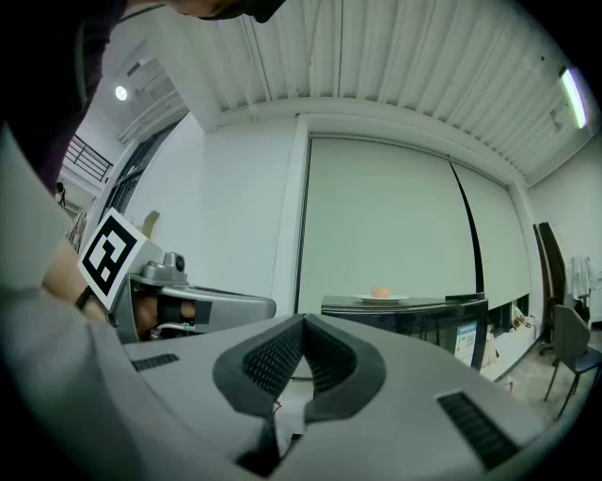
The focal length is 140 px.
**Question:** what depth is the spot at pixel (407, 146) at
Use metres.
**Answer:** 1.226 m

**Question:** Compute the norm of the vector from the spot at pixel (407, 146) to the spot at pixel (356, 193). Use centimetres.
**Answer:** 103.0 cm

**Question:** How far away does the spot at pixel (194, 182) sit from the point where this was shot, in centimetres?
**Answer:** 110.9 cm

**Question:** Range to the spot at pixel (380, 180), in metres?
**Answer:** 1.133 m

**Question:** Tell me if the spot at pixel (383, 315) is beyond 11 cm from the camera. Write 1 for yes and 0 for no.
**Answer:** 1

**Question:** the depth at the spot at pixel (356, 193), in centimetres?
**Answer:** 109.8 cm

